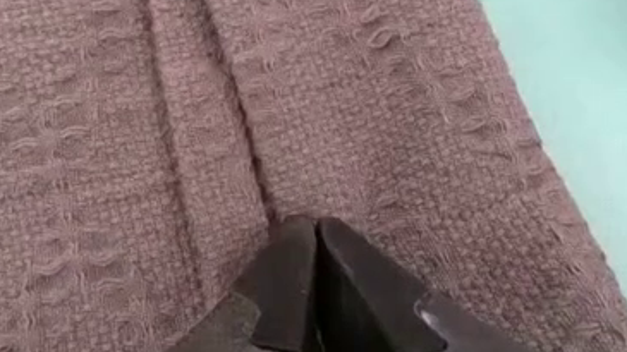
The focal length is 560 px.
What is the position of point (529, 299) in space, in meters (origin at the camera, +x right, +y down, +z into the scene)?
(0.040, 0.023, 0.107)

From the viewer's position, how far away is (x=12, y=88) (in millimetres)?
109

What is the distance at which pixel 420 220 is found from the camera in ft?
0.360

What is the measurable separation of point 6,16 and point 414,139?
89 millimetres

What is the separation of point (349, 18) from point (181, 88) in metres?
0.038

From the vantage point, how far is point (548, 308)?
107 mm

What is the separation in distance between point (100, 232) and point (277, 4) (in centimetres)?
5.9

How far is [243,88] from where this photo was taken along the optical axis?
0.111 metres

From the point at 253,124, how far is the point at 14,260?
0.178 ft

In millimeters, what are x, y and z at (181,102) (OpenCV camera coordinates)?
(-27, -15, 111)

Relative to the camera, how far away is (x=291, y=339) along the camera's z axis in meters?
0.064

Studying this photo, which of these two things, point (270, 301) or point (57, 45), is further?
point (57, 45)

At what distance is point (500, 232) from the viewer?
10.8cm

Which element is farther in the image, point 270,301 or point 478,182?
point 478,182

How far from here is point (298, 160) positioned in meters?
0.110

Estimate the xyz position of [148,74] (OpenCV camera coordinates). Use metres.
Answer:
(-0.035, -0.021, 0.114)

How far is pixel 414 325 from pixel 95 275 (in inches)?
2.66

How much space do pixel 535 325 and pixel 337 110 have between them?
0.178 ft

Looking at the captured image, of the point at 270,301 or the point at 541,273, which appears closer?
the point at 270,301

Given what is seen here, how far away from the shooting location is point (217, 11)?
11.2 centimetres

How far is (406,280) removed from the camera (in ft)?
0.263
